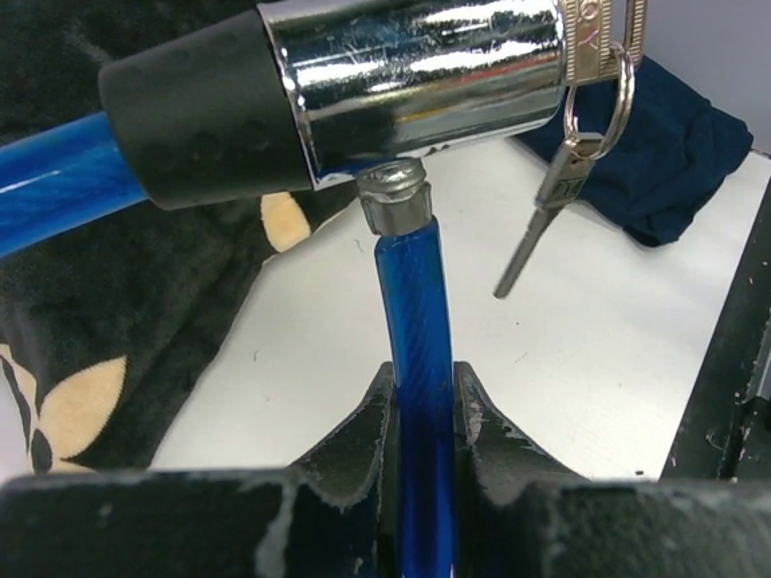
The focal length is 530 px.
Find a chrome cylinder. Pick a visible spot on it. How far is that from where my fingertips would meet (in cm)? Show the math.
Where the fingertips would meet: at (429, 372), depth ~ 14.9 cm
Chrome cylinder: at (397, 70), depth ~ 6.5 cm
Forward = object depth - fingertip depth = 6.5 - 14.9 = -8.4 cm
Right of the fingertips ~ -0.3 cm
Down from the fingertips ~ -4.9 cm
Total distance = sqrt(forward**2 + right**2 + down**2) = sqrt((-8.4)**2 + (-0.3)**2 + (-4.9)**2) = 9.7 cm
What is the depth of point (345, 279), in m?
0.46
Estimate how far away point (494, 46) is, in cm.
6.8
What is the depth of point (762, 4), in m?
0.55
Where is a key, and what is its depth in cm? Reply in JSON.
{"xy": [570, 168], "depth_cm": 10.0}
